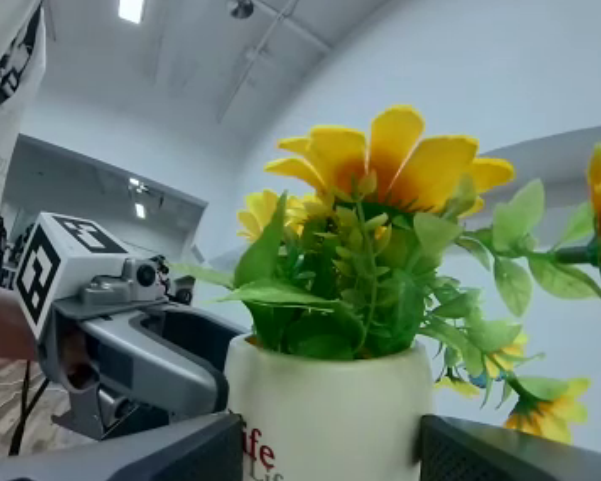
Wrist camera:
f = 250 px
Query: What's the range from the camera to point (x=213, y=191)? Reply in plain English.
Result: Point (x=213, y=191) sits 293 cm from the camera.
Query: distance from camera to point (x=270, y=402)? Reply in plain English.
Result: From where the picture was taken, point (x=270, y=402) is about 7 cm away.
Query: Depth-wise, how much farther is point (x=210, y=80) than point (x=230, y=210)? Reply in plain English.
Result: The distance from the camera to point (x=210, y=80) minus the distance to point (x=230, y=210) comes out to 41 cm.
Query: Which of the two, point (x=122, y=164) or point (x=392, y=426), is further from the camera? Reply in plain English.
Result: Of point (x=122, y=164) and point (x=392, y=426), the one with the larger depth is point (x=122, y=164).
